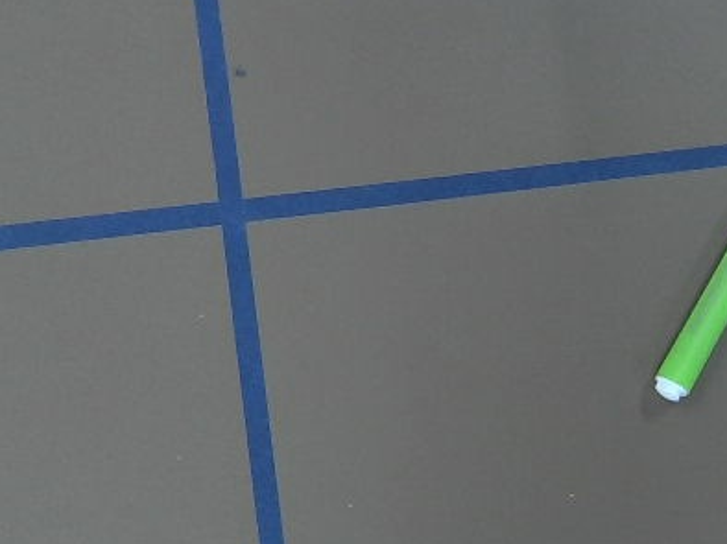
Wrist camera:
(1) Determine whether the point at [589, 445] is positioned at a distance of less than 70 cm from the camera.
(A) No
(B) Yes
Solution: B
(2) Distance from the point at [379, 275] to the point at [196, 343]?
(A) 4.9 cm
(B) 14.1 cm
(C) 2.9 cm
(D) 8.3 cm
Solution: D
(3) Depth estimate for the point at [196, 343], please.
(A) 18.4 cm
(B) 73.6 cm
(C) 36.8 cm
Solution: C
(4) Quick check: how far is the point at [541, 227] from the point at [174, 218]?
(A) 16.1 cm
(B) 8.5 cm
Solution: A
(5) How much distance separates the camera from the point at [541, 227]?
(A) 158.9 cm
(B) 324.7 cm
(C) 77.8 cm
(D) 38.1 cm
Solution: D
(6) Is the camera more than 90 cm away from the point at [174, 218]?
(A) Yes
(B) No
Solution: B
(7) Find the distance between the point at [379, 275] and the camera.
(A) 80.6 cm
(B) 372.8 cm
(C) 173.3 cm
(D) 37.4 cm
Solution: D
